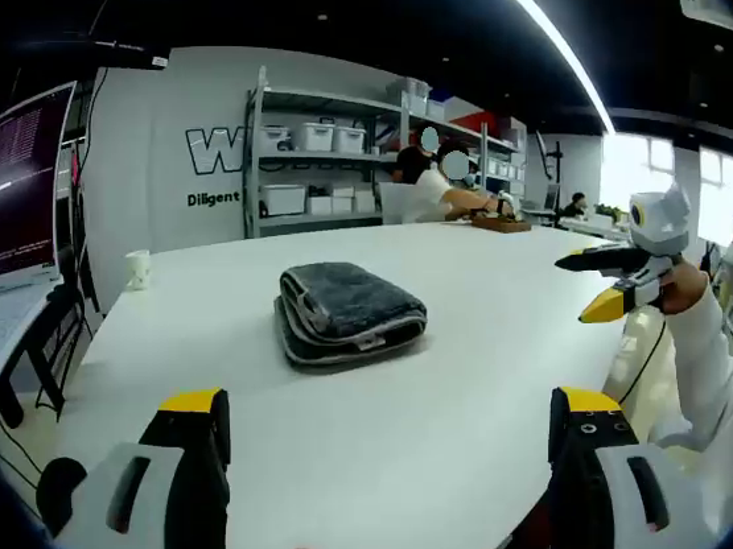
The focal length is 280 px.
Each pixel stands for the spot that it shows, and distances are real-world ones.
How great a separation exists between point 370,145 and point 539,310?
3194 mm

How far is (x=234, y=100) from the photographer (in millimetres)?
2168

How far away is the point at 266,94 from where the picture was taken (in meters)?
1.88

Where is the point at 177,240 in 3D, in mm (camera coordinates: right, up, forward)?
(-1827, 312, 2233)

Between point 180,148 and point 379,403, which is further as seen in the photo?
point 180,148

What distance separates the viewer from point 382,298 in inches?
14.20

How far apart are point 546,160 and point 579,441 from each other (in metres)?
2.30

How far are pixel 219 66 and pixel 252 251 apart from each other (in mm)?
2493

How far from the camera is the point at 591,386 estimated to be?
228 millimetres

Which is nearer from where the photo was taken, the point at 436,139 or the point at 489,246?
the point at 489,246

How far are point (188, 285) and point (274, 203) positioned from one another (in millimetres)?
1980

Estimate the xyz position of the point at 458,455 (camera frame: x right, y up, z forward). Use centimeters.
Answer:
(7.2, -14.8, 18.3)

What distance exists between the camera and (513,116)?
4429 mm

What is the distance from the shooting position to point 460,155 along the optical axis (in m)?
1.82

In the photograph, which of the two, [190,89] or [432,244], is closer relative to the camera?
[432,244]

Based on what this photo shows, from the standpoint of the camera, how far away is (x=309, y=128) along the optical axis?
207.5 cm

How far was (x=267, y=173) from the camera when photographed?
258.9 cm

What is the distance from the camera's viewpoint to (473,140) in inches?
143.01

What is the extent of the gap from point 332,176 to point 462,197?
1.82 metres

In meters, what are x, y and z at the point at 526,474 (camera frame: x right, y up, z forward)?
(0.120, -0.158, 0.149)

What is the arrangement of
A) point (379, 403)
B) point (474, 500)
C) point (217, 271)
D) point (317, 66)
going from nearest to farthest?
point (474, 500) < point (379, 403) < point (217, 271) < point (317, 66)

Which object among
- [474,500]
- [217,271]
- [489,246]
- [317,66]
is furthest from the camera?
[317,66]

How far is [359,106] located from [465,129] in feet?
5.13
